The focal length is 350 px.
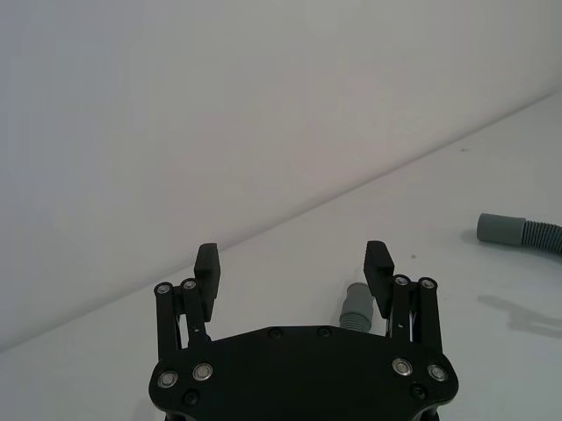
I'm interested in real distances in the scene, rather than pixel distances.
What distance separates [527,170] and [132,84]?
492 millimetres

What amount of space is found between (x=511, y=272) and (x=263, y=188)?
0.902ft

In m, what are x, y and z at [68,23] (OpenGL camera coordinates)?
(-0.167, 0.149, -0.270)

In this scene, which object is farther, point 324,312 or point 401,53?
point 401,53

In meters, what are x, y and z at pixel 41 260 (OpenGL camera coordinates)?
(-0.232, -0.047, -0.333)

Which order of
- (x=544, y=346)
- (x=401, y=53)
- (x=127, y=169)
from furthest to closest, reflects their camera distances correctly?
(x=401, y=53)
(x=127, y=169)
(x=544, y=346)

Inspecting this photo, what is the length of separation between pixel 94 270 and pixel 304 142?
0.285m

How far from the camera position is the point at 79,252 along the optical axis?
347 millimetres

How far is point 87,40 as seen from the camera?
0.279m

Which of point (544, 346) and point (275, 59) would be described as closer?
point (544, 346)

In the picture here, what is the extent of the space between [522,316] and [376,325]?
4.42 inches

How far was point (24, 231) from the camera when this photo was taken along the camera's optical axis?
0.315 metres

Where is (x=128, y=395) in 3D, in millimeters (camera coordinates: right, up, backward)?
(-120, -146, -272)

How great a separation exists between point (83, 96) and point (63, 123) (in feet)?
0.094

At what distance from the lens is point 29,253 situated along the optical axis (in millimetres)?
325

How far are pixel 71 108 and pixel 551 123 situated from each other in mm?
723

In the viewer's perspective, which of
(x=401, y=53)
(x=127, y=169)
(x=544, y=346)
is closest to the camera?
(x=544, y=346)

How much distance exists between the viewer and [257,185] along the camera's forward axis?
429 millimetres

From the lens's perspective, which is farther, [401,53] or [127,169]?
[401,53]

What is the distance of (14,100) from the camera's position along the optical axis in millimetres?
273

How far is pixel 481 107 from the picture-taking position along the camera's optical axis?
0.627 m

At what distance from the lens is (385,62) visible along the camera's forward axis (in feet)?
1.549

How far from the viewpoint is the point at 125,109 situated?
12.27 inches
